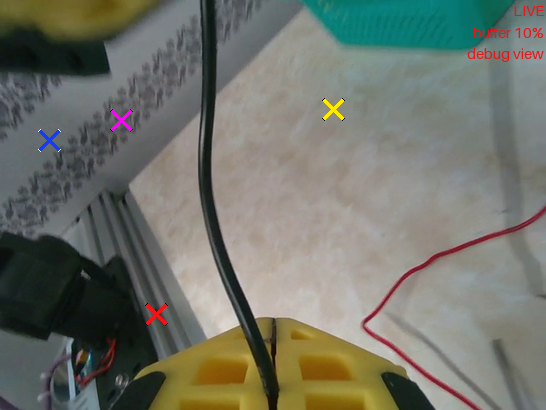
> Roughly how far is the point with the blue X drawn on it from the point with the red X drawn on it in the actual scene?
15.0 inches
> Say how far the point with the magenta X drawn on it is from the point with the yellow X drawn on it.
15.7 inches
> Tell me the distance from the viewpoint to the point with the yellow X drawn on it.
15.9 inches
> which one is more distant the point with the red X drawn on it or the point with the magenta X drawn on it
the point with the magenta X drawn on it
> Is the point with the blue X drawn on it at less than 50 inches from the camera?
yep
